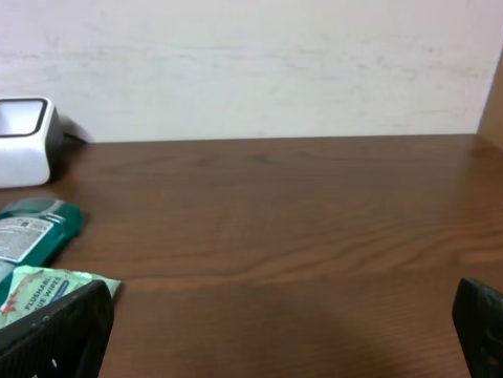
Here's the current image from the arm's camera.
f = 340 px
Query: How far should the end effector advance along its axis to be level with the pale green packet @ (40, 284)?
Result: 14.0 centimetres
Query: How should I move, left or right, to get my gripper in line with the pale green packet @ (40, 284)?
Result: left
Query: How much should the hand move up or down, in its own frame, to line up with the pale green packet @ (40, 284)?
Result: down: 11.0 centimetres
